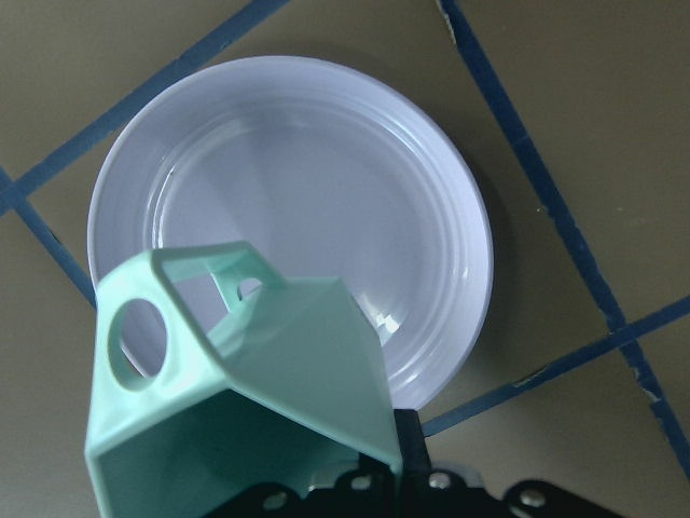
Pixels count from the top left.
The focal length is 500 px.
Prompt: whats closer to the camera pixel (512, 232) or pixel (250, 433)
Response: Pixel (250, 433)

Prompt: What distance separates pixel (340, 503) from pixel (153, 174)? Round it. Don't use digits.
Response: Twenty centimetres

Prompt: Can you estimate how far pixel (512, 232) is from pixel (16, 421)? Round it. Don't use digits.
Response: Thirty-two centimetres

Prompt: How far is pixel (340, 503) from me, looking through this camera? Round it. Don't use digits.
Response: Eleven centimetres

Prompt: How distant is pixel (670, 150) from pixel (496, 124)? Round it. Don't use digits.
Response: Eight centimetres

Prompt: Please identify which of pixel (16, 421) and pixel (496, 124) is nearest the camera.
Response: Pixel (496, 124)

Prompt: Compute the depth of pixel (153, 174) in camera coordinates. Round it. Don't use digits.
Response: Twenty-five centimetres

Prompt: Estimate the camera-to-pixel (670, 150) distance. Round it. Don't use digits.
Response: Twenty-four centimetres

